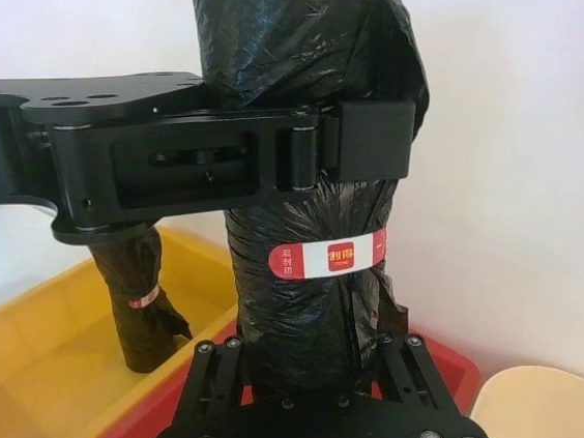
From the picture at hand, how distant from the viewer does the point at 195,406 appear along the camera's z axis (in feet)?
0.35

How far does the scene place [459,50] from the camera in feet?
0.78

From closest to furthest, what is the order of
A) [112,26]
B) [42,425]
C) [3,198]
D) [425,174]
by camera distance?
[3,198] < [425,174] < [42,425] < [112,26]

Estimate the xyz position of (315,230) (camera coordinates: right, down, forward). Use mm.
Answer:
(6, 3, 103)

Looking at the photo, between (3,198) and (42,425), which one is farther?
(42,425)

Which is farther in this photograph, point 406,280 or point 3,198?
point 406,280

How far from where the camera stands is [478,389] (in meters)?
0.28

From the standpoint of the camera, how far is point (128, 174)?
8.9 centimetres

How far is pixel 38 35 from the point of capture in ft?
1.52

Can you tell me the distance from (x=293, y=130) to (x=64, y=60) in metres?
0.47

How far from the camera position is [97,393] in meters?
0.35

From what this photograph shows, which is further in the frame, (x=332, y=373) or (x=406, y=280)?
(x=406, y=280)

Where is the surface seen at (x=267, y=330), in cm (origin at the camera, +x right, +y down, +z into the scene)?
(-0.7, 3.3, 12.0)

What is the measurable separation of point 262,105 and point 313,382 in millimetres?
81

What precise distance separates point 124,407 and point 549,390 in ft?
0.95

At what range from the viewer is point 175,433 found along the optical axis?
0.302 feet

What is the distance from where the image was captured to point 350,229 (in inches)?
4.15

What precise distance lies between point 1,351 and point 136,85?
35.2 cm

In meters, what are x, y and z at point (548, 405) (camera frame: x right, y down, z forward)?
(0.182, 0.132, 0.286)

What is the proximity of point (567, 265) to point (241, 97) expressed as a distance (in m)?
0.25

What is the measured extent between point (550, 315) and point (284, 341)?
24.2 centimetres

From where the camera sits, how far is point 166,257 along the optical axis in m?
0.45

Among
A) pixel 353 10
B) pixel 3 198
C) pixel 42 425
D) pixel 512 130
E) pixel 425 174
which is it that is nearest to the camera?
pixel 353 10
